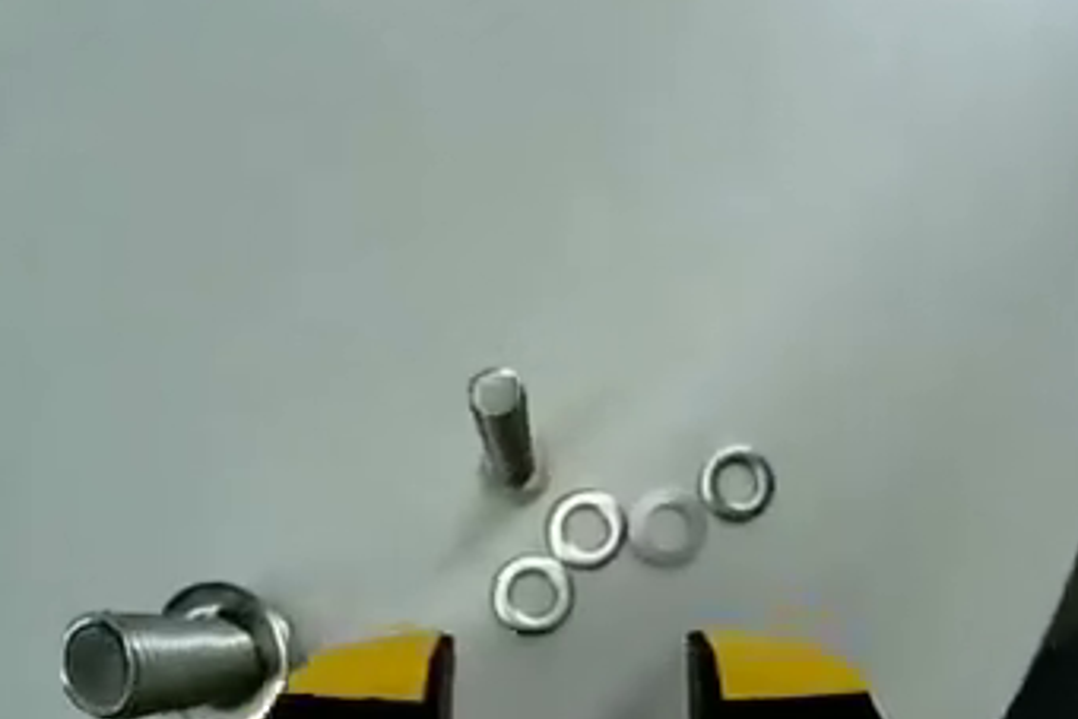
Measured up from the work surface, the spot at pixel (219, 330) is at 0 mm.
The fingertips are 32 mm off the work surface.
